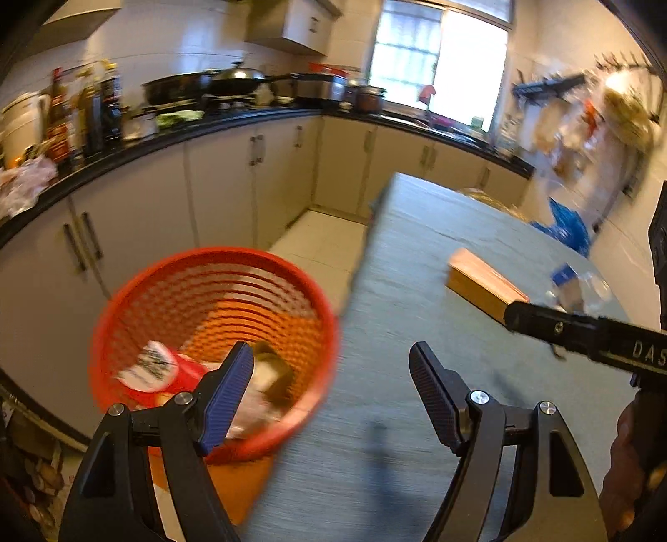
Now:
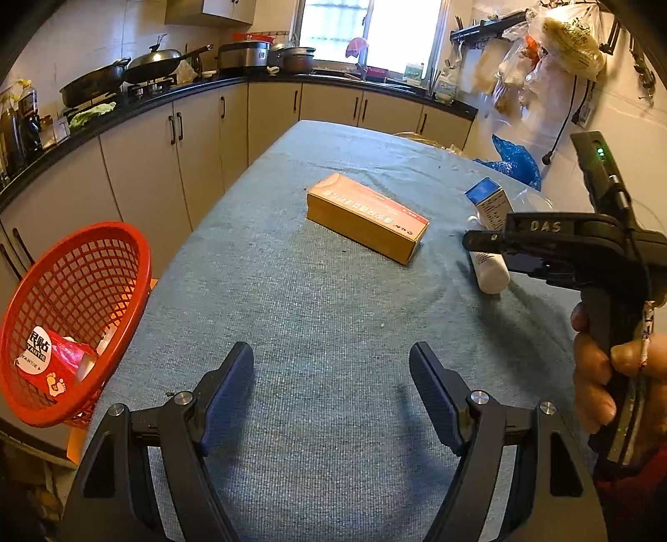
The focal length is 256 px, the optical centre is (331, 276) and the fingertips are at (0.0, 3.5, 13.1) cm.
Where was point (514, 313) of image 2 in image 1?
[569, 375]
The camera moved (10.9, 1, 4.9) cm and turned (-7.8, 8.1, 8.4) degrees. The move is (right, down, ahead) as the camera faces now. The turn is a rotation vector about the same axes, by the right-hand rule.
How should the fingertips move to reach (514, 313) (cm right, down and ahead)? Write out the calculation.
Match in image 1: (569, 375)
Lens distortion: too large to triangulate
Estimated depth ~ 18.3 cm
Right of the camera ~ 16.2 cm
Down from the camera ~ 3.3 cm
From the fingertips = (right, down, depth) - fingertips = (16.2, 3.3, 18.3) - (0.0, 3.5, 13.1) = (16.2, -0.2, 5.2) cm
Between the fingers? no
